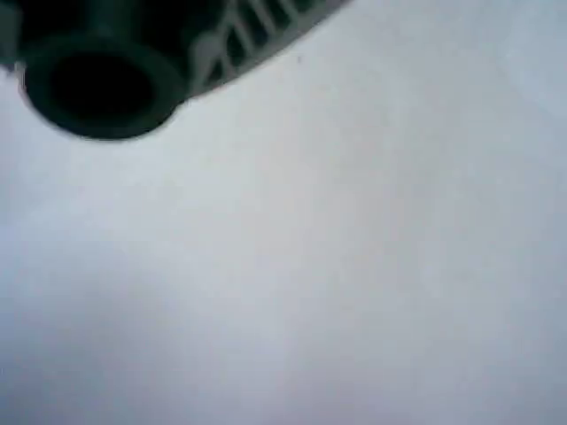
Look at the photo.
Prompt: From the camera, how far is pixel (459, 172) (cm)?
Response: 16.1

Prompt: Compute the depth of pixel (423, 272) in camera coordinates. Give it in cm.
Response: 18.5

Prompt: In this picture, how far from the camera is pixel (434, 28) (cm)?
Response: 13.6

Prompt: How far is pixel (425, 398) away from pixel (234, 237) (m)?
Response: 0.147

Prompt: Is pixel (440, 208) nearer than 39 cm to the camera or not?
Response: Yes.

